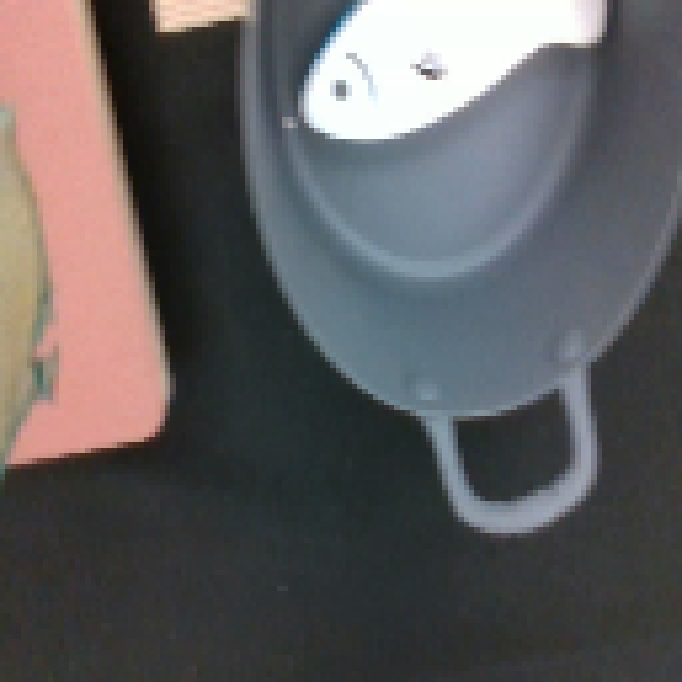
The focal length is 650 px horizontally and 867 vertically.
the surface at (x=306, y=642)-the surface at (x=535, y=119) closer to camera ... The surface at (x=535, y=119)
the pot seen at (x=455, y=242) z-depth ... 23 centimetres
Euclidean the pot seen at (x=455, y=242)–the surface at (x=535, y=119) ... 4 centimetres
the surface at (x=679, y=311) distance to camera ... 24 centimetres
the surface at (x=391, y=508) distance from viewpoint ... 27 centimetres
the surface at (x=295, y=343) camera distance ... 24 centimetres
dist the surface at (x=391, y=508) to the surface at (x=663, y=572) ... 12 centimetres
